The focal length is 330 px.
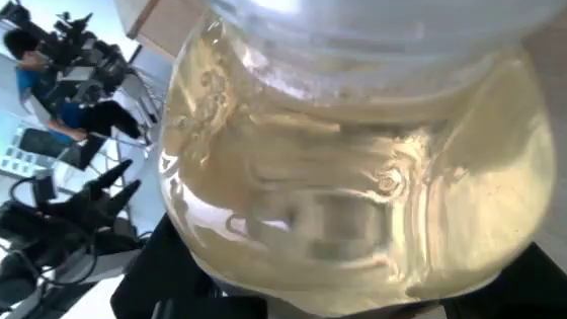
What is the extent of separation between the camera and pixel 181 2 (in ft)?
2.557

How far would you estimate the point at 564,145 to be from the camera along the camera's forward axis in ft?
0.989

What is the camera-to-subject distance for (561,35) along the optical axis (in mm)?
350

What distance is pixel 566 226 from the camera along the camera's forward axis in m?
0.274

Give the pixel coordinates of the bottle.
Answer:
(357, 176)

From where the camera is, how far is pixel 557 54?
0.344 metres
